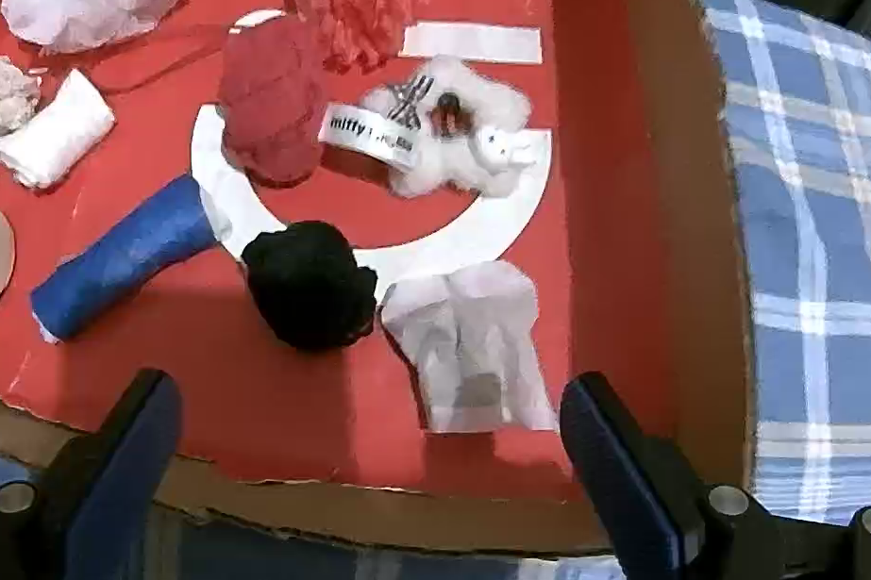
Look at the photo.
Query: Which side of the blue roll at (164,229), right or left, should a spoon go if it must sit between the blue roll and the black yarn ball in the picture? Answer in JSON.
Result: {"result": "right"}
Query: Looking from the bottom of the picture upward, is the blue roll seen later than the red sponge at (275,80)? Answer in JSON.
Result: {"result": "no"}
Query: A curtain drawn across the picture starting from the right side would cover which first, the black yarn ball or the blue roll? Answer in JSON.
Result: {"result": "the black yarn ball"}
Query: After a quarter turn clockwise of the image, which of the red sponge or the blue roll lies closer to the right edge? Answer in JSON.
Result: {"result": "the red sponge"}
